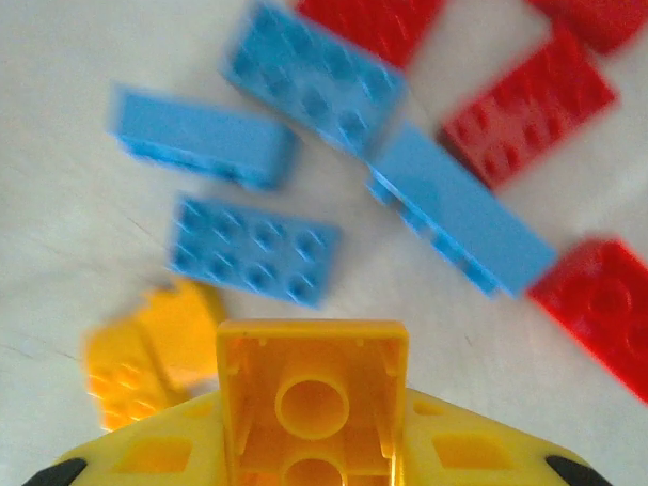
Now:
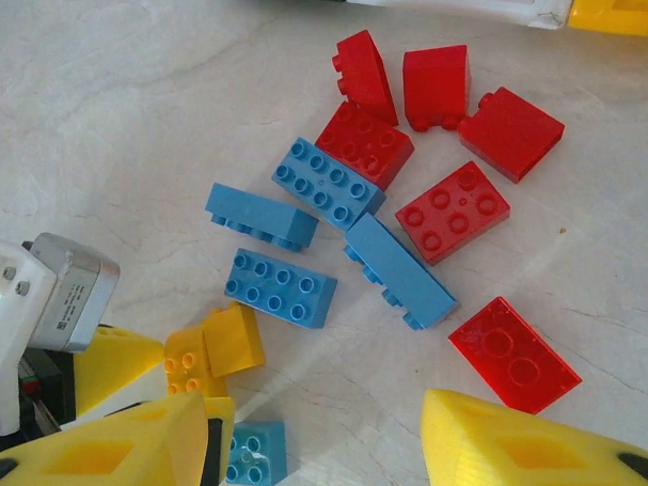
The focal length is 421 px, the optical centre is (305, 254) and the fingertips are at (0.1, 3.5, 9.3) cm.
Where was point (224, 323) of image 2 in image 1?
[176, 315]
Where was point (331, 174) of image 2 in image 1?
[327, 63]
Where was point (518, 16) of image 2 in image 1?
out of view
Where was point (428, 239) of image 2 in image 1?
[495, 158]
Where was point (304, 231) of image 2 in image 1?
[285, 157]
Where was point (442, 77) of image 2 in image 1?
out of view
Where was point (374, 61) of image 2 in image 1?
out of view
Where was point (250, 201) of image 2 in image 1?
[194, 118]
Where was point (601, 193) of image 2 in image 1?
out of view
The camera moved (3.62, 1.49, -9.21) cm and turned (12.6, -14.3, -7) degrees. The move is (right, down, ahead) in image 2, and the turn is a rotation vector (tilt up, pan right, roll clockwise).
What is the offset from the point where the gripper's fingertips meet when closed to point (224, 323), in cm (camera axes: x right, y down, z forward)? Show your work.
Match in image 1: (176, 315)
Lens distortion: small
Corrected for the turn = (176, 315) rotated by (-12.6, 14.3, 7) degrees = (269, 399)
Parallax in y = 399 - 323 = 76 px
Pixels from centre = 399 - 254 = 145 px
Depth = (focal length * move down - pixels from centre * move ahead) / parallax = (421 * 1.49 - 145 * (-9.21)) / 76 = (627.29 - (-1335.45)) / 76 = 1962.74 / 76 = 25.8 cm
Right of the camera = (x - centre x) * depth / focal length = (224 - 305) * 25.8 / 421 = -5.0 cm
Down from the camera = (y - centre y) * depth / focal length = (323 - 254) * 25.8 / 421 = 4.2 cm
From the fingertips = (right, down, depth) - fingertips = (-5.0, 4.2, 25.8) - (0.1, 3.5, 9.3) = (-5.1, 0.7, 16.5) cm
Is that point where the fingertips would close? no
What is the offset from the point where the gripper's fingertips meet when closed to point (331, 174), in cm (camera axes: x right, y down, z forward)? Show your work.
Match in image 1: (327, 63)
Lens distortion: small
Corrected for the turn = (327, 63) rotated by (-12.6, 14.3, 7) degrees = (448, 170)
Parallax in x = 448 - 331 = 117 px
Pixels from centre = 448 - 305 = 143 px
Depth = (focal length * move right - pixels from centre * move ahead) / parallax = (421 * 3.62 - 143 * (-9.21)) / 117 = (1524.02 - (-1317.03)) / 117 = 2841.05 / 117 = 24.3 cm
Right of the camera = (x - centre x) * depth / focal length = (331 - 305) * 24.3 / 421 = 1.5 cm
Down from the camera = (y - centre y) * depth / focal length = (174 - 254) * 24.3 / 421 = -4.6 cm
From the fingertips = (right, down, depth) - fingertips = (1.5, -4.6, 24.3) - (0.1, 3.5, 9.3) = (1.4, -8.1, 15.0) cm
Is that point where the fingertips would close? no
